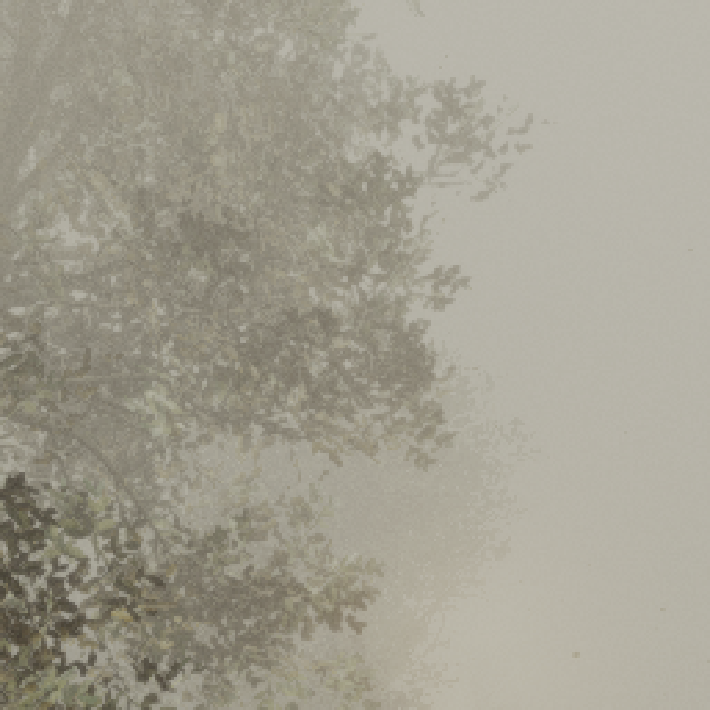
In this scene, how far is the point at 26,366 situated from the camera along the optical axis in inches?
345

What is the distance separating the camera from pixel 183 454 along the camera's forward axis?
28325 millimetres

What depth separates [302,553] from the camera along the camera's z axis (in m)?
12.8

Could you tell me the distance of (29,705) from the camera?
23.0 feet

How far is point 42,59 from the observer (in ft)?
46.7

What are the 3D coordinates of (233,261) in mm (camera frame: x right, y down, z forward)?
(-1584, -1086, 11271)

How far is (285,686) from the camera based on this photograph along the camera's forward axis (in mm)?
10354

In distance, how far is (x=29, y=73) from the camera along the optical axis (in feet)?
43.6

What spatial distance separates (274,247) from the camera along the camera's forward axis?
12.5 metres

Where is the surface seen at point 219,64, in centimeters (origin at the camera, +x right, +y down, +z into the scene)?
(-196, -378, 1278)

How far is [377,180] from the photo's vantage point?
10542mm

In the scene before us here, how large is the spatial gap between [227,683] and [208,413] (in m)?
3.92

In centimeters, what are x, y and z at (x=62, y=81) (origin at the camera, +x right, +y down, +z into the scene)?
(-460, -410, 1403)
